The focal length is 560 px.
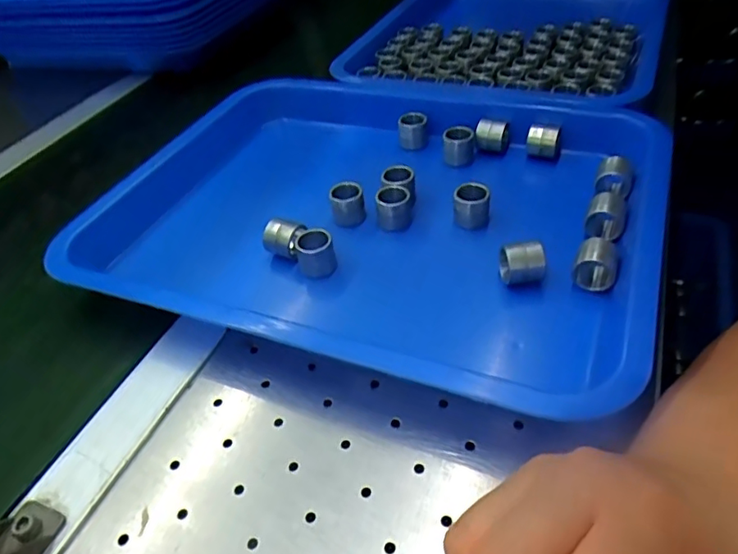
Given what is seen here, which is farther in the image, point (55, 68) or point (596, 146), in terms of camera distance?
point (55, 68)

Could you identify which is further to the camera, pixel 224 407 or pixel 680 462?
pixel 224 407

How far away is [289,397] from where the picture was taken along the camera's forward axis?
31.2 centimetres

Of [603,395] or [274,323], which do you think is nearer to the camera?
[603,395]

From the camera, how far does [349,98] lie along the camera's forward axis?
0.518m

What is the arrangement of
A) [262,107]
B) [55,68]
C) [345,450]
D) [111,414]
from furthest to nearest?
[55,68] → [262,107] → [111,414] → [345,450]

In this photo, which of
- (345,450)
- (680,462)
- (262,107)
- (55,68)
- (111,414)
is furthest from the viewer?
(55,68)

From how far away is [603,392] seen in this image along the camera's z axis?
0.842 ft

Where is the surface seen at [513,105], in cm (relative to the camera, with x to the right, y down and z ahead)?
(12.2, -14.5, 47.0)

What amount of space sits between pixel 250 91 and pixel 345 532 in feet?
1.378

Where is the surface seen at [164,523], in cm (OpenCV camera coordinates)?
(-9.7, 11.7, 26.5)

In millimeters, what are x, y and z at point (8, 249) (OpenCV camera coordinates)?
(-300, -23, 464)

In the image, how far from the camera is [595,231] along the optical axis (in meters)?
0.370

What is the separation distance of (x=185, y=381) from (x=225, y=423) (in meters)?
0.042

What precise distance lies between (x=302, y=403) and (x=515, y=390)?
0.118 metres

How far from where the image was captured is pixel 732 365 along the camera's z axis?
0.282m

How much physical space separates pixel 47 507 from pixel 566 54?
22.21 inches

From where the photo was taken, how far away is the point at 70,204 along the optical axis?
51.8cm

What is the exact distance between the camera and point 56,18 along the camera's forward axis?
2.310 feet

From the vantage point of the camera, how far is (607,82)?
19.71 inches

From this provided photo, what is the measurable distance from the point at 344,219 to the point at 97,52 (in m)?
0.525

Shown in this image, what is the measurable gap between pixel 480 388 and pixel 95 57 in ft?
2.340

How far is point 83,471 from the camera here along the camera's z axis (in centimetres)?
29.0
